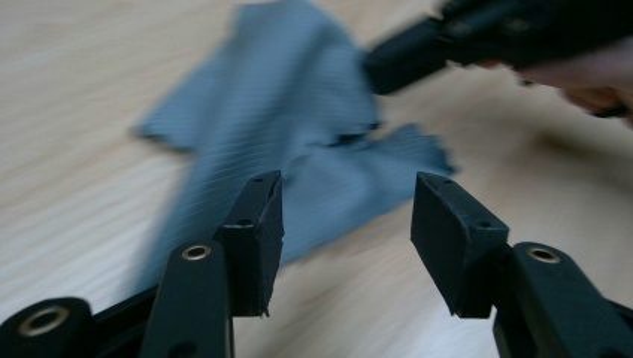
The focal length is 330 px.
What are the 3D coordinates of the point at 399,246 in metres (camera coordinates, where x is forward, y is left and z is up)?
(0.155, -0.039, -0.032)

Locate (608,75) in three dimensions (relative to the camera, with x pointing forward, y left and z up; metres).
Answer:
(0.138, -0.125, 0.045)

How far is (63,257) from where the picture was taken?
128 mm

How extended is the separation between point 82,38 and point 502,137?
27.3 cm

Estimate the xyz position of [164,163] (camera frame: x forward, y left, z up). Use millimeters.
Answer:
(159, 75, 8)

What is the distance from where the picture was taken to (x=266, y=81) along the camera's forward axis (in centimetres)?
15.1

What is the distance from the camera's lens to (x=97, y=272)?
0.127m

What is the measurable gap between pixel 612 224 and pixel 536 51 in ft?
0.413

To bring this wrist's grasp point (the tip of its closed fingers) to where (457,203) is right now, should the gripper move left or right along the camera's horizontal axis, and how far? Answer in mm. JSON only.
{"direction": "right", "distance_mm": 25}

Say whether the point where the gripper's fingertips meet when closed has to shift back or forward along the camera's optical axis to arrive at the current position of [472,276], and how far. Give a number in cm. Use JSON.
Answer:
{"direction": "back", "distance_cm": 4.2}

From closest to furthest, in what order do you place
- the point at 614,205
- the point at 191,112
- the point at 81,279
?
the point at 81,279
the point at 191,112
the point at 614,205

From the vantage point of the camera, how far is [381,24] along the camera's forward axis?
0.265 metres

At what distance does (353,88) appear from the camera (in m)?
0.167

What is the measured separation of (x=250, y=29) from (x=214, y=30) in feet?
0.214

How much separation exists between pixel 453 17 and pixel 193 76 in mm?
135

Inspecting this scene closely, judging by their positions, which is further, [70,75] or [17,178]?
[70,75]

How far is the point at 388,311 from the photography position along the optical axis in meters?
0.137

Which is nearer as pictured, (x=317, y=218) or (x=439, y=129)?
(x=317, y=218)

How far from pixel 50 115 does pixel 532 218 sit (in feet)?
0.856

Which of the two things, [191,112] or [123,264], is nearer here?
[123,264]

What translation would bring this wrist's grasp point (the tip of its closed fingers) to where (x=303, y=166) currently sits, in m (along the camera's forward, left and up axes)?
(0.047, 0.016, 0.014)

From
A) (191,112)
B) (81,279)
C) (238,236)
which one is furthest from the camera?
(191,112)

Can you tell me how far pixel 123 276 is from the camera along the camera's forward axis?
5.01 inches

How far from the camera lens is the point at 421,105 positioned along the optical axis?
0.216m

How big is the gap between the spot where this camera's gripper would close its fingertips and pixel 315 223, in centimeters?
3.7

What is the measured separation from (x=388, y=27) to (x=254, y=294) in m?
0.253

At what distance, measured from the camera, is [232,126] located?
14.2cm
